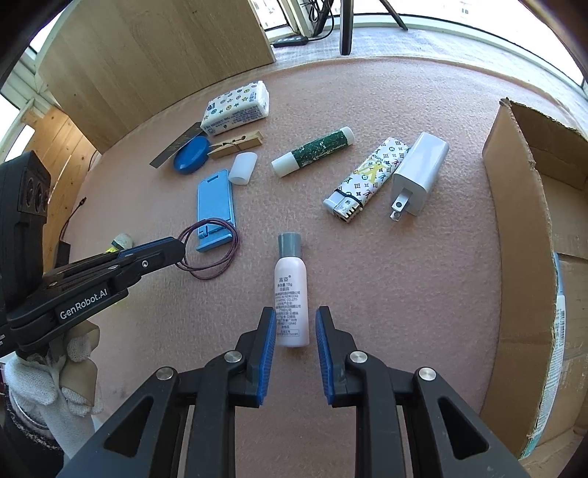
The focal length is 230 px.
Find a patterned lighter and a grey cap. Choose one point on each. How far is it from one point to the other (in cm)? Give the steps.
Patterned lighter: at (352, 195), depth ~ 14.7 cm
Grey cap: at (289, 241), depth ~ 14.7 cm
Gap in the image plane ~ 5.3 cm
Depth gap = 14.7 - 14.7 = 0.0 cm
Straight-line distance = sqrt(gap in the image plane**2 + depth gap**2) = sqrt(5.3**2 + 0.0**2) = 5.3 cm
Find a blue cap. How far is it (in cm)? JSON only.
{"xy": [193, 155], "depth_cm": 21.4}
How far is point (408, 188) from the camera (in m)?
0.12
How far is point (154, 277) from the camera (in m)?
0.20
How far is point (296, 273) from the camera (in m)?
0.14
